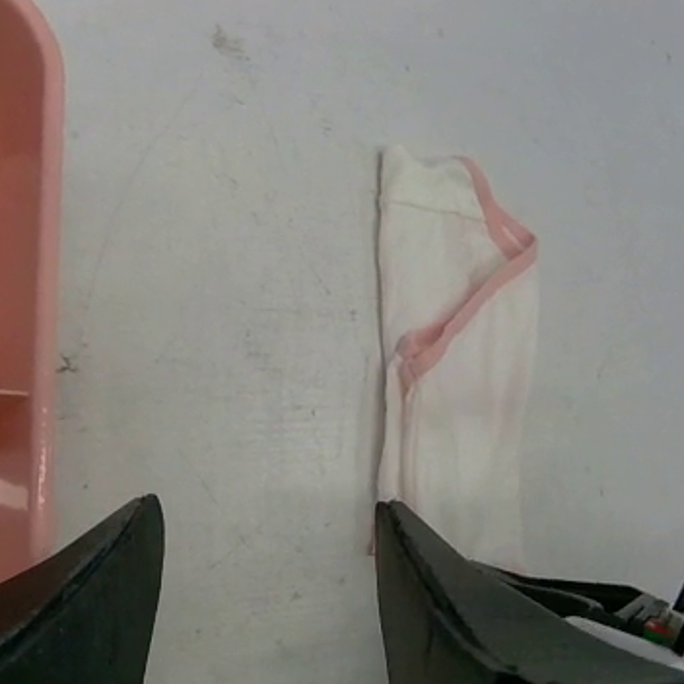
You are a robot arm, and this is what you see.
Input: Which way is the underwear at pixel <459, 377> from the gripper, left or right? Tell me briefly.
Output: For the underwear at pixel <459, 377>, it's right.
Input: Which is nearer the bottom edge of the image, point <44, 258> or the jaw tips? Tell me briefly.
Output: The jaw tips are nearer the bottom of the image than point <44, 258>.
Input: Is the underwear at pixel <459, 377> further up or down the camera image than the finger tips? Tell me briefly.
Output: The underwear at pixel <459, 377> is further up in the camera image.
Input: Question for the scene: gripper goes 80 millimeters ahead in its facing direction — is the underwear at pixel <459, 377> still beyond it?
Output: yes
